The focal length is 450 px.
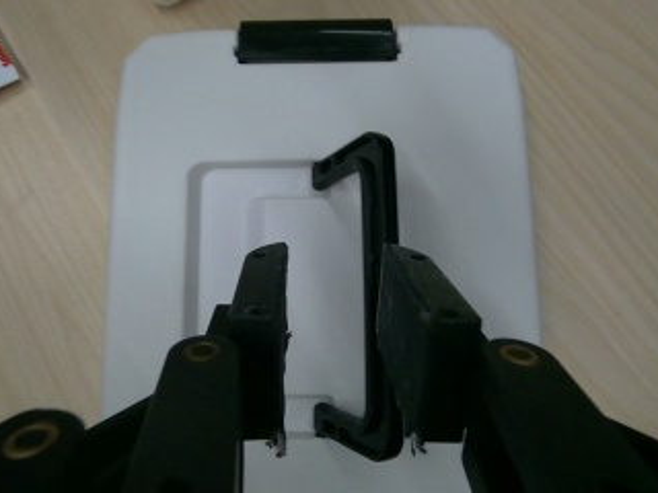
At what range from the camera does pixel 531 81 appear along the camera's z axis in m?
0.226

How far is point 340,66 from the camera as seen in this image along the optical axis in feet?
0.690

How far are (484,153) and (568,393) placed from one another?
6.47 inches

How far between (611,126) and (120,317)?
0.820 feet

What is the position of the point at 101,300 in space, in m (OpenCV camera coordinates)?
(-0.106, 0.026, 0.200)

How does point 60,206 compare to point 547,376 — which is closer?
point 547,376

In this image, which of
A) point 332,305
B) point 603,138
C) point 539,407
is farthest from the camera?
point 603,138

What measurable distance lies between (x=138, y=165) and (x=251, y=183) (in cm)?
5.6

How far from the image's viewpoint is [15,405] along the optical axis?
7.55 inches

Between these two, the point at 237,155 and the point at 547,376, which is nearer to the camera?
the point at 547,376

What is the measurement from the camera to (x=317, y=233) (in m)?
0.203

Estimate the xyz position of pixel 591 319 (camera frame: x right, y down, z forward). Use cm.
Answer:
(11.9, 3.3, 21.3)

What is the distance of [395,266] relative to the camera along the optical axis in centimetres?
9.5

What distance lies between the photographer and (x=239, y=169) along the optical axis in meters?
0.205

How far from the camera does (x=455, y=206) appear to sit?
20.8cm

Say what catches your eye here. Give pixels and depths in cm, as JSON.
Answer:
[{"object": "handle", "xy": [381, 206], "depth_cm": 13.9}]

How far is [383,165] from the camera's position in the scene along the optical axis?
0.449ft

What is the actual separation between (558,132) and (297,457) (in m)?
0.192
